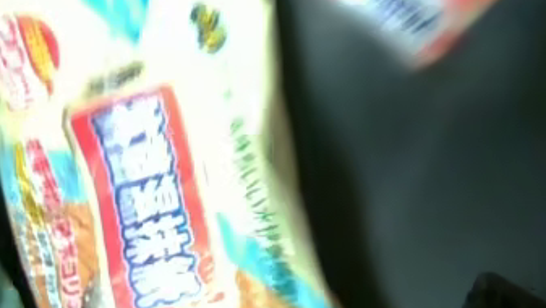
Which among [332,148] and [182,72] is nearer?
[182,72]

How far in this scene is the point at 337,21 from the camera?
21.1cm

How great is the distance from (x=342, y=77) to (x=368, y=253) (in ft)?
0.238

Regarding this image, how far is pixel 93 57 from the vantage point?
0.616ft

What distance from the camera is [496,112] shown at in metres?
0.215

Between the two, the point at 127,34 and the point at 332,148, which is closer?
the point at 127,34

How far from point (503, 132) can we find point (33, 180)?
7.26 inches

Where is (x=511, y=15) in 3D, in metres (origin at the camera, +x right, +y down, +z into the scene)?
(0.092, -0.054, 0.210)

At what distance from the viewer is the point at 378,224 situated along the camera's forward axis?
8.67 inches

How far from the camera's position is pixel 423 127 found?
21.6 centimetres

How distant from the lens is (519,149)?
0.709 feet

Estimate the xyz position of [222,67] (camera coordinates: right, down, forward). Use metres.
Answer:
(-0.018, -0.031, 0.187)

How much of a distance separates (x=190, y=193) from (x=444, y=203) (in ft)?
0.336

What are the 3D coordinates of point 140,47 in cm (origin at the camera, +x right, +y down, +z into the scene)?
(-4.9, -3.9, 18.7)

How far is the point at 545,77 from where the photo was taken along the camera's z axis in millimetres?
213

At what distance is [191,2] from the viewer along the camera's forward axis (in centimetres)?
18.6

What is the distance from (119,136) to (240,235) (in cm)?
5.8

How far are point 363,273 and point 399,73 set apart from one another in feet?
0.269

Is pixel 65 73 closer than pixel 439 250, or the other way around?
pixel 65 73

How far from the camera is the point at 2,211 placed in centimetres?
21.1

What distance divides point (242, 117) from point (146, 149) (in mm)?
38
